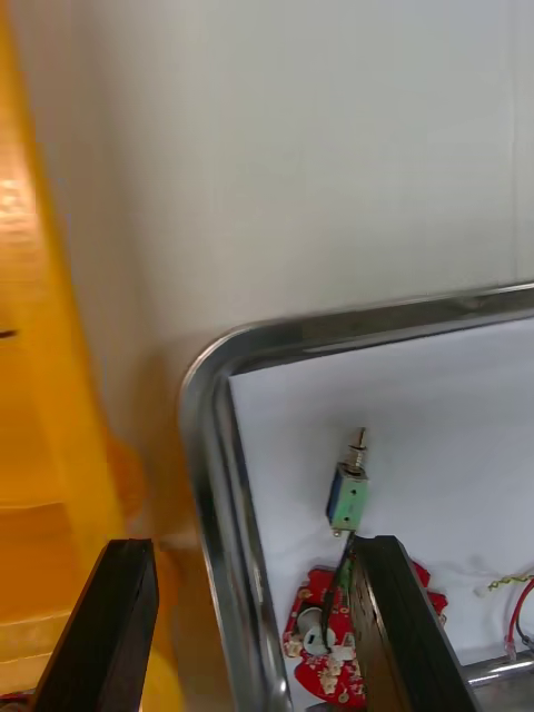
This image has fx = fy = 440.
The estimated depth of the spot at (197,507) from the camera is 189 mm.
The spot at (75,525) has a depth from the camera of 145 mm.
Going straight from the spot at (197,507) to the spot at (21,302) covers 112 mm.
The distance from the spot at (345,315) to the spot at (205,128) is 99 mm.
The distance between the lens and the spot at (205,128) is 185 mm.
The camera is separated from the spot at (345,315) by 178 mm.
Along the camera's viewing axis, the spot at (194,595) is 231 mm out.
